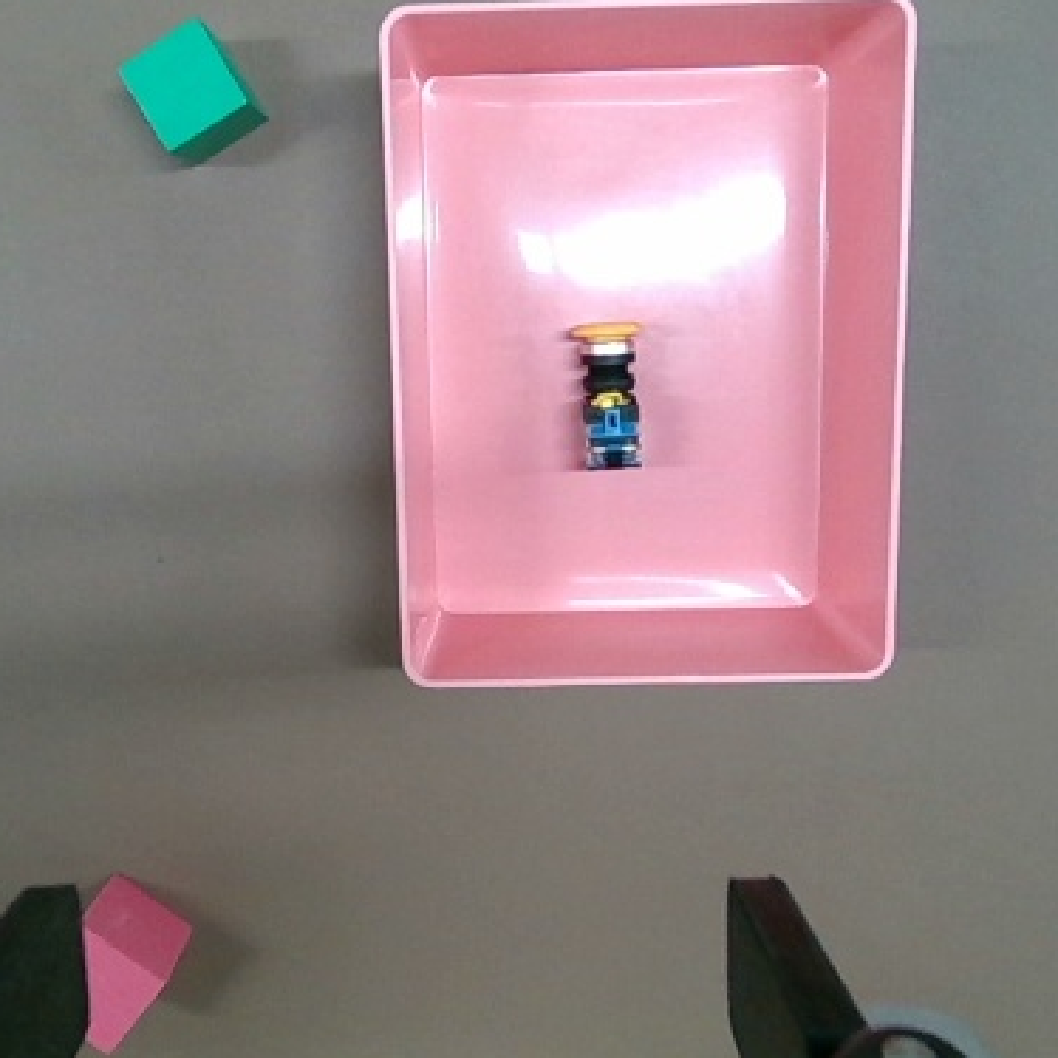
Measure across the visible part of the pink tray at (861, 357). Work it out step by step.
Real span ≈ 32.3 cm
Edges: (646, 2), (667, 681)
Apparent span = √((667 - 646)² + (681 - 2)²) = 679 px
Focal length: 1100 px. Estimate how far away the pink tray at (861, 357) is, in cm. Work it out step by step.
Distance = focal length · real span / apparent span = 1100 · 32.3 / 679 = 52.3 cm
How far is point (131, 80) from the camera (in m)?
0.548
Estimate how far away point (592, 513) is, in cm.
62.6
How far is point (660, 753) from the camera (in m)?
0.648
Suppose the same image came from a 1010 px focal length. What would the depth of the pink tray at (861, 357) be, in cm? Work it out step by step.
Distance = focal length · real span / apparent span = 1010 · 32.3 / 679 = 48.0 cm
